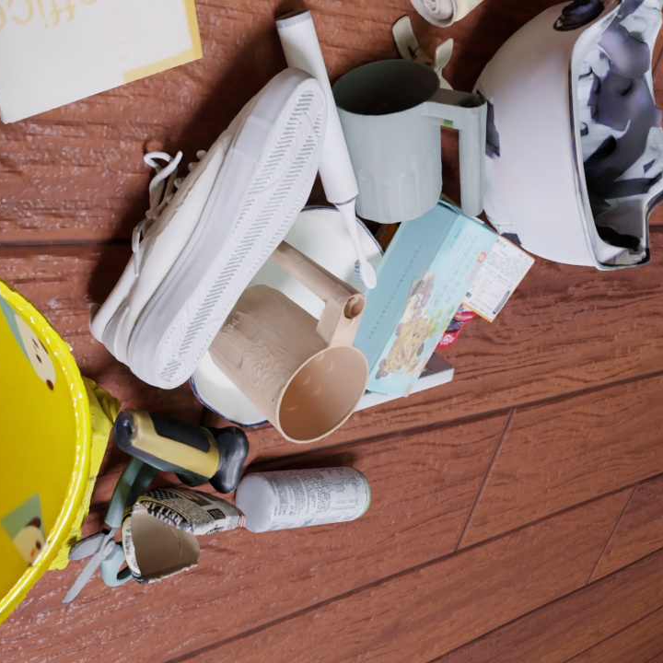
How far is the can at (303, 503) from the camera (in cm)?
86.9
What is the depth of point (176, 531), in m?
0.669
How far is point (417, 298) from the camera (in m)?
0.719
